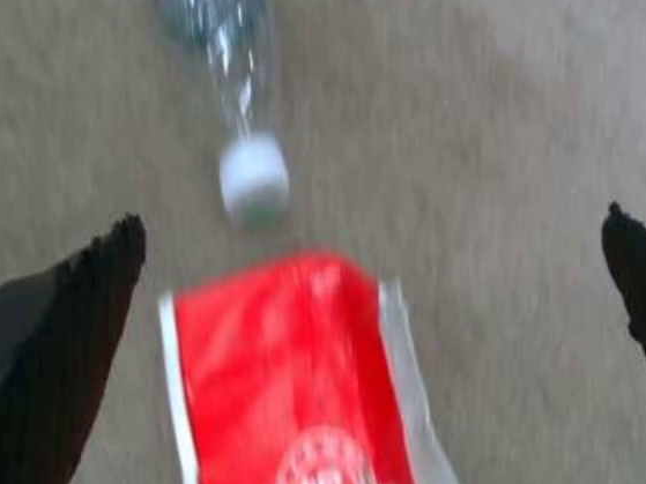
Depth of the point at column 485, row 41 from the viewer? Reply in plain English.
37.3cm.
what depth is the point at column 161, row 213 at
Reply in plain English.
Its depth is about 27.2cm.
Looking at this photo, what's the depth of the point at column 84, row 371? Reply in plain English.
Close to 9.8cm.
